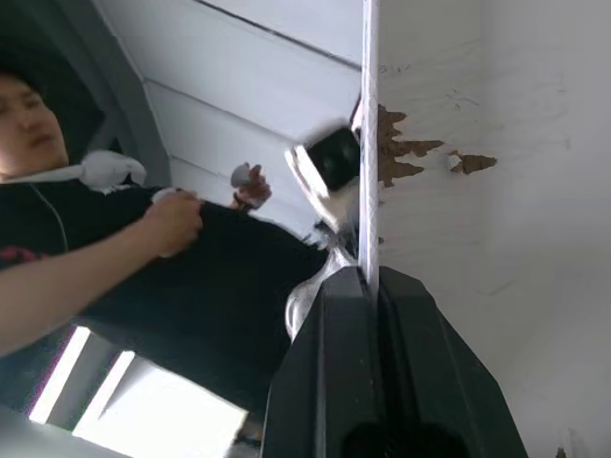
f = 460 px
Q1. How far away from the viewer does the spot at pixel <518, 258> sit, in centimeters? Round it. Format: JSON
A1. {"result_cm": 12}

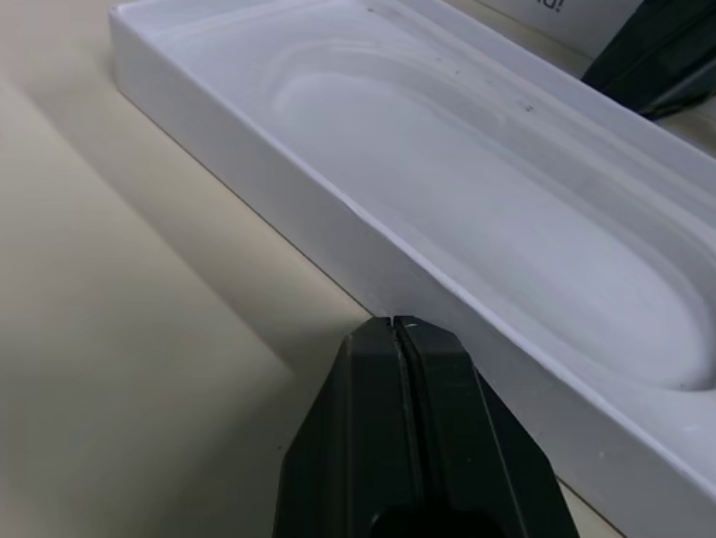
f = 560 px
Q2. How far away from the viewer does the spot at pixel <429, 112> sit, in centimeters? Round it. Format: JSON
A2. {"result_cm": 17}

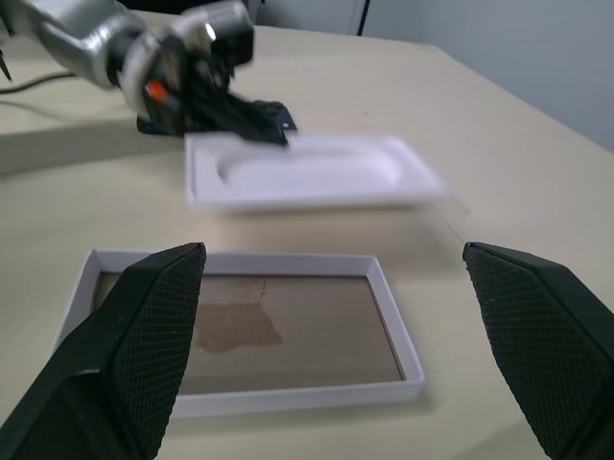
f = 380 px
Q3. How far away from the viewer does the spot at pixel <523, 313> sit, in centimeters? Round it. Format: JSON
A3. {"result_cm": 8}

